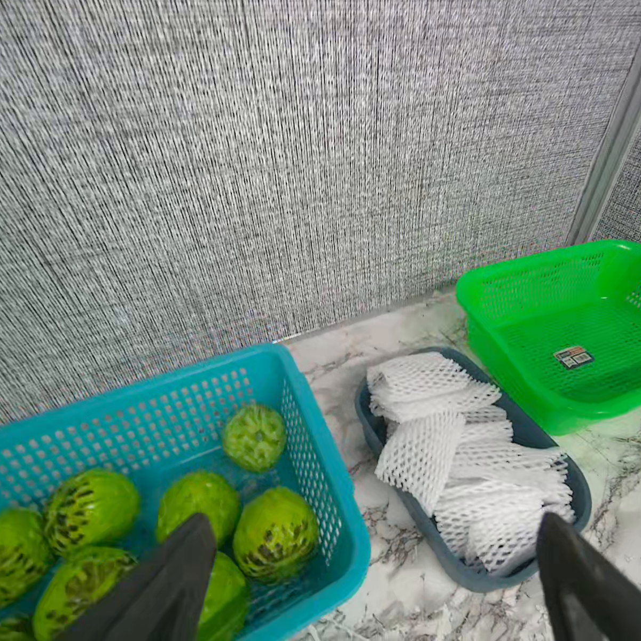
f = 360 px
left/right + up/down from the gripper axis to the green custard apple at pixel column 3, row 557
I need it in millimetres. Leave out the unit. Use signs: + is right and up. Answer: -298, -203
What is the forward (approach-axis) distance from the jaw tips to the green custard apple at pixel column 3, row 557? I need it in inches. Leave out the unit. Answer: 5
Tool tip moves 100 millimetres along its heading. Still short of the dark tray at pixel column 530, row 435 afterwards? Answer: Yes.
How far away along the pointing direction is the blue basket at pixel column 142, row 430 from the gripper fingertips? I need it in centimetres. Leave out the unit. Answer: 24
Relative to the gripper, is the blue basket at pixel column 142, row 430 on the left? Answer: Yes.
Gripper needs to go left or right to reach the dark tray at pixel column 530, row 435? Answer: right
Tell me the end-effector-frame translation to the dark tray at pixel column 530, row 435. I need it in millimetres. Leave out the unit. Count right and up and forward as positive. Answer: 181, -189, 239
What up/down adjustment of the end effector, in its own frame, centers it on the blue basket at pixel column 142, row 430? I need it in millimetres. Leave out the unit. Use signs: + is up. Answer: -181
